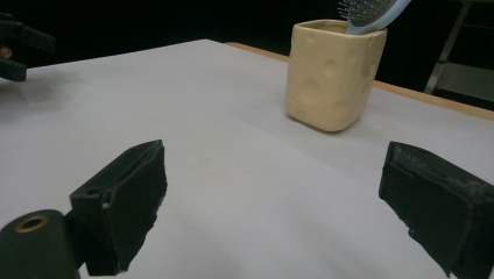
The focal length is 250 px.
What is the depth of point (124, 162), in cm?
7.4
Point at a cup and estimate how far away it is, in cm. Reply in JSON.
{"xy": [331, 76], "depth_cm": 26.0}
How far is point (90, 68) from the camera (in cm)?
48.6
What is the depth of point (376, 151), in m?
0.271
